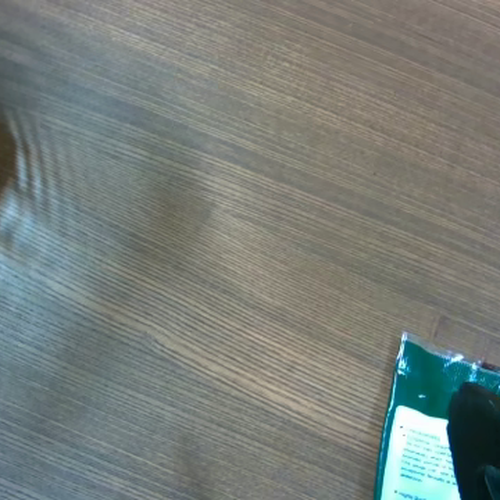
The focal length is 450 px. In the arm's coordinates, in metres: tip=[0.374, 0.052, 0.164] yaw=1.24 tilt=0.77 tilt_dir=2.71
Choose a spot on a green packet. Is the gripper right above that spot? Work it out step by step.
Green packet: pixel (414, 474)
Where the gripper would land: (186, 399)
Offset right in the picture ≈ 0.131 m
Offset up in the picture ≈ -0.040 m
Picture right, in the arm's axes = (cos(yaw), sin(yaw)) = (cos(1.24), sin(1.24)) = (0.325, 0.946)
Picture up, in the arm's axes = (-sin(yaw), cos(yaw)) = (-0.946, 0.325)
Move = offset right × picture right + offset up × picture up = 0.131 × (0.325, 0.946) + (-0.040) × (-0.946, 0.325) = (0.080, 0.111) m
Target = tip + move = (0.374, 0.052) + (0.080, 0.111) = (0.454, 0.163) m
Distance to move = √(0.080² + 0.111²) = 0.137 m
Lined up (within 0.02 m)? 0.137 ≥ 0.02, so no
